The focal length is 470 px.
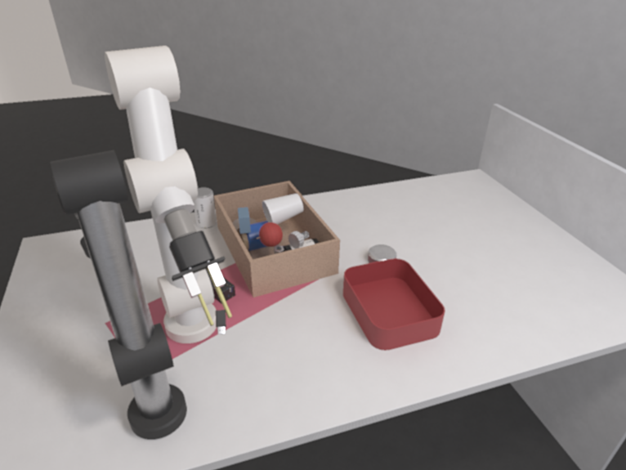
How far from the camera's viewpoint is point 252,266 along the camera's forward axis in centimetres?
121.2

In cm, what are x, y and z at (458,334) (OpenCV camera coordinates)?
(36.2, 24.9, 116.6)

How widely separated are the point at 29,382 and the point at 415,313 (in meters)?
0.93

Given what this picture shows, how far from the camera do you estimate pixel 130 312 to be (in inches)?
31.62

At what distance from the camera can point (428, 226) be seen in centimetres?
157.3

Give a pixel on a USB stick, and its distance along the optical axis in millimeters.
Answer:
[221, 321], 819 millimeters

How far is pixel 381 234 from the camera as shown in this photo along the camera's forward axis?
1534 millimetres

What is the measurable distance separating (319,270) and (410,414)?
892mm

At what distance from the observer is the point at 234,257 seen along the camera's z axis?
4.562ft

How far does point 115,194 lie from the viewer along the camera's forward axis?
0.75 meters

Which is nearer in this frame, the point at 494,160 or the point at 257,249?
the point at 257,249

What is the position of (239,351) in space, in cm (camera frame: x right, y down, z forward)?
(-17.6, 27.9, 111.3)

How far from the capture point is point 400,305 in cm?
124.8

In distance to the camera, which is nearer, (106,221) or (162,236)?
(106,221)

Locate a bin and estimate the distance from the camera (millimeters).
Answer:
(392, 304), 1251 millimeters

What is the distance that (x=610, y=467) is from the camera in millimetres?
1683

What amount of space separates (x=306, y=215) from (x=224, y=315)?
69.6 centimetres

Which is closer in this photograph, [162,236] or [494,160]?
[162,236]

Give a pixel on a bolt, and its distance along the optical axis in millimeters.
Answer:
(297,239), 1314 millimeters

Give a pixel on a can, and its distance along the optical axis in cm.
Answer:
[204, 208], 150.7 cm

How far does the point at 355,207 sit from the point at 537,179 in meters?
0.65
